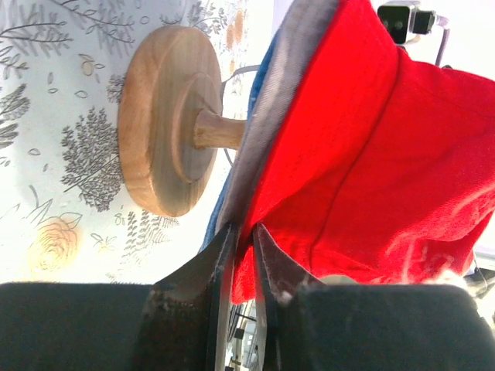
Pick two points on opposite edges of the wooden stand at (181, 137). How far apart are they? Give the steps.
Physical size ≈ 14.6 cm
Endpoints: (181, 27), (181, 215)
Size in the image = 215 - 27 = 188 px
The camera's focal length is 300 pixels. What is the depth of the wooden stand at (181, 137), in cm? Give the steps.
Distance from the camera = focal length × physical size / size in the image = 300 × 14.6 / 188 = 23.3 cm
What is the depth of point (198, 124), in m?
0.24
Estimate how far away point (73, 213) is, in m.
0.17
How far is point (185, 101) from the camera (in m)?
0.22
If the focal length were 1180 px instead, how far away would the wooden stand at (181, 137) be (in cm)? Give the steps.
Distance from the camera = focal length × physical size / size in the image = 1180 × 14.6 / 188 = 91.6 cm
